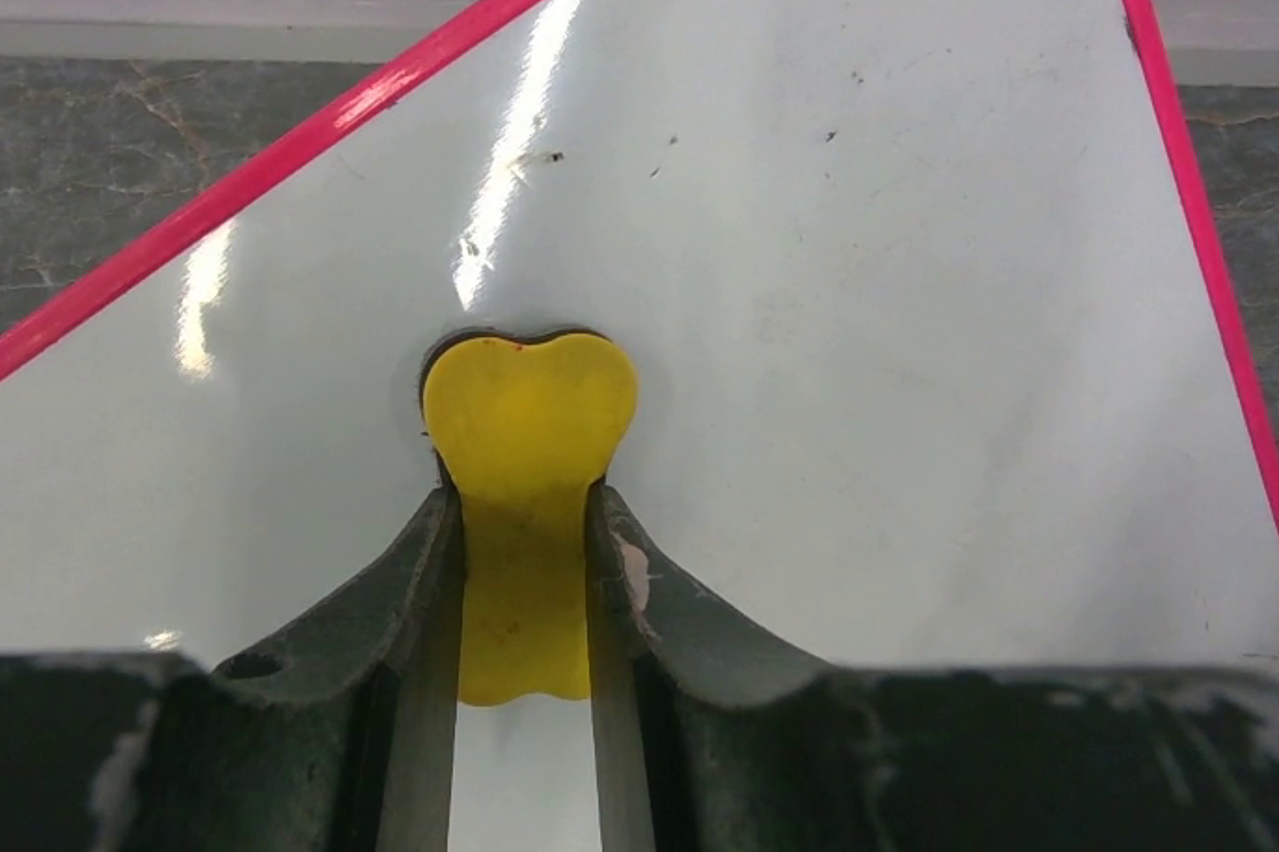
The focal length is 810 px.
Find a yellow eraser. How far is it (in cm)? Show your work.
Location: (528, 498)
Endpoints: (527, 342), (541, 692)
Size in pixels = sqrt((541 - 527)**2 + (692 - 342)**2) = 350 px
Actual size ~ 6.2 cm
Depth = focal length * actual size / size in pixels = 810 * 6.2 / 350 = 14.3 cm
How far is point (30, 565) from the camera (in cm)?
13.8
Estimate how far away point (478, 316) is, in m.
0.142
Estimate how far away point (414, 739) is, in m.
0.079
